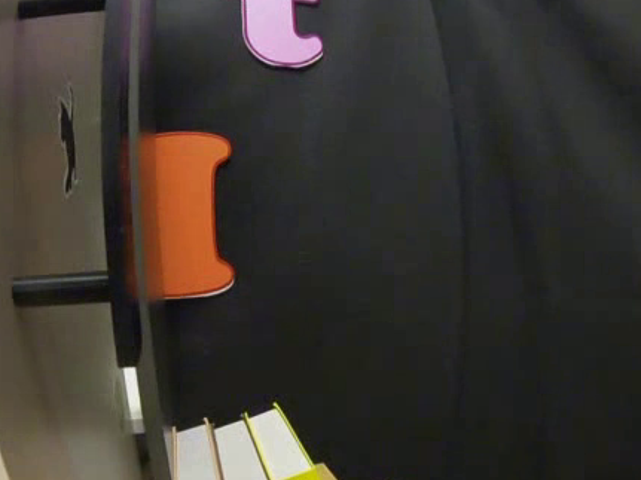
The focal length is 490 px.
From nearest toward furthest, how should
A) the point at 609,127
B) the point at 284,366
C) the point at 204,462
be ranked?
1. the point at 204,462
2. the point at 609,127
3. the point at 284,366

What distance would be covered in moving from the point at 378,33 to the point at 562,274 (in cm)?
66.1

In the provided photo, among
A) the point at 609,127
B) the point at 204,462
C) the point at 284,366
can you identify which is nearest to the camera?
the point at 204,462

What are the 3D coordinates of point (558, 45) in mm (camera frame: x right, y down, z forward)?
(470, -429, 764)

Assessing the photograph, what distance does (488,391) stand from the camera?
88.0cm

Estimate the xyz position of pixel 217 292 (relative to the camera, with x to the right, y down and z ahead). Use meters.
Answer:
(-0.183, 0.106, 0.832)

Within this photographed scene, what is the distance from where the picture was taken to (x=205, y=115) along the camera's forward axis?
825 mm

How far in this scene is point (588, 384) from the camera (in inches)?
28.11

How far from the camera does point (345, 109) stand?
2.966ft

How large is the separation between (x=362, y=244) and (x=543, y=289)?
35.9cm

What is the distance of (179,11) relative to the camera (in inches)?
31.29

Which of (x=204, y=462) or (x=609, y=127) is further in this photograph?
(x=609, y=127)

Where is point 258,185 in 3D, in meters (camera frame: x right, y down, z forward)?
(-0.112, -0.115, 0.855)

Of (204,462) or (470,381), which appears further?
(470,381)

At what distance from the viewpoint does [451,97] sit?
0.975m

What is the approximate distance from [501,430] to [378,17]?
101.2 cm

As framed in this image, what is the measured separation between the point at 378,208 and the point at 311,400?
0.441 m

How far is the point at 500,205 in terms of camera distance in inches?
35.08

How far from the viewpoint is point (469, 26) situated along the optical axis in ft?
2.999

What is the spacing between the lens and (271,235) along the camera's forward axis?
2.817 ft

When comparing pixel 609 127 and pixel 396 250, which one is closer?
pixel 609 127

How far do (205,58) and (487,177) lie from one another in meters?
0.605

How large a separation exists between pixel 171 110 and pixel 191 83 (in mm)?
71
